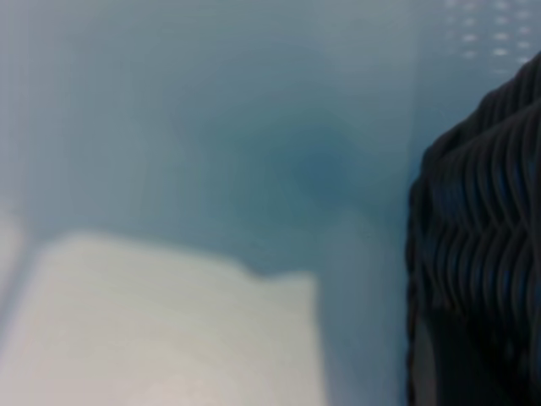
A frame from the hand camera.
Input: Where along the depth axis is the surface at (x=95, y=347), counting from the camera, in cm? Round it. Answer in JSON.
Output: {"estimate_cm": 15}
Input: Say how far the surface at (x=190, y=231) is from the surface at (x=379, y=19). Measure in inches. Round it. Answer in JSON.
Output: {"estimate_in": 4}
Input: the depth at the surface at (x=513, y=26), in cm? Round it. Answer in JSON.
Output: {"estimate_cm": 18}
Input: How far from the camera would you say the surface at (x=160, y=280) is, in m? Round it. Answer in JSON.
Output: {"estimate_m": 0.15}
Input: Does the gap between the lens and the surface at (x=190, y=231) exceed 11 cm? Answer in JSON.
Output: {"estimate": true}
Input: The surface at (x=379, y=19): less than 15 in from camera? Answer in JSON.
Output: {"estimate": true}
